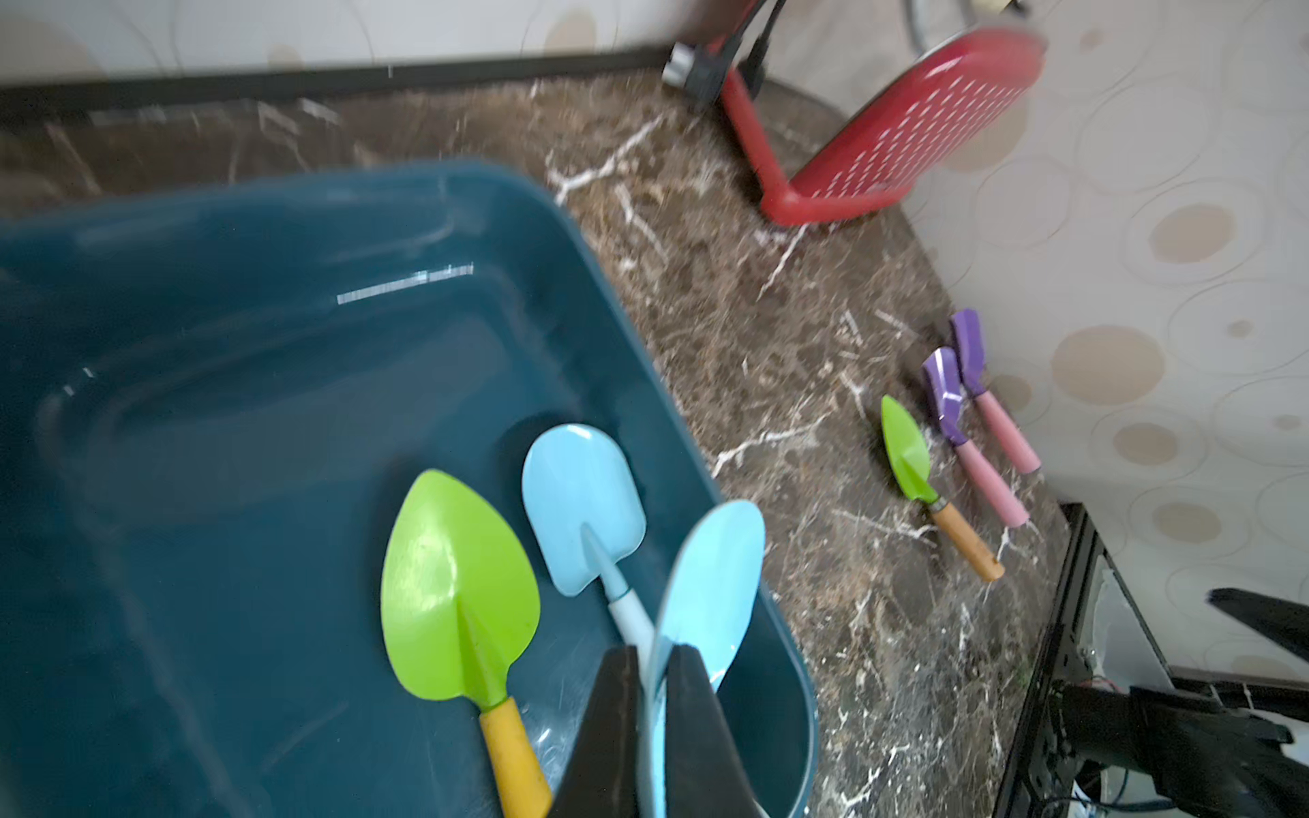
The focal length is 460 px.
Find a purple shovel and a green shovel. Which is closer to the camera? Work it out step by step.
Purple shovel: pixel (943, 367), depth ≈ 51.5 cm
Green shovel: pixel (461, 603), depth ≈ 22.7 cm
Depths: 22.7 < 51.5
Answer: green shovel
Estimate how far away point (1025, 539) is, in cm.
56.5
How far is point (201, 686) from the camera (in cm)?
18.5
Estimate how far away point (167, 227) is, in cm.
16.1
